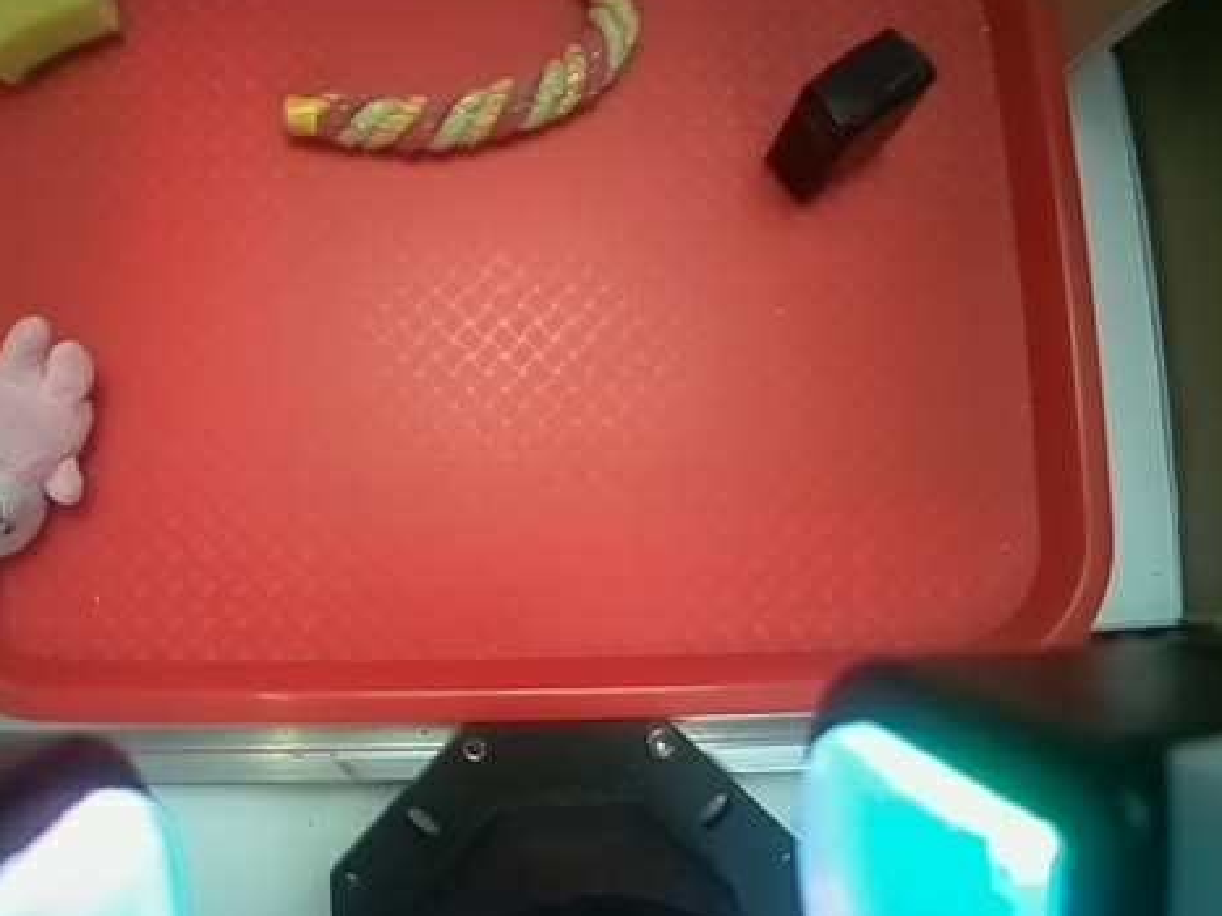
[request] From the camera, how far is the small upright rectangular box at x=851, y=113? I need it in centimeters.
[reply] about 26.1cm
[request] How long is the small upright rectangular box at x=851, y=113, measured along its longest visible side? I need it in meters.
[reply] about 0.058m
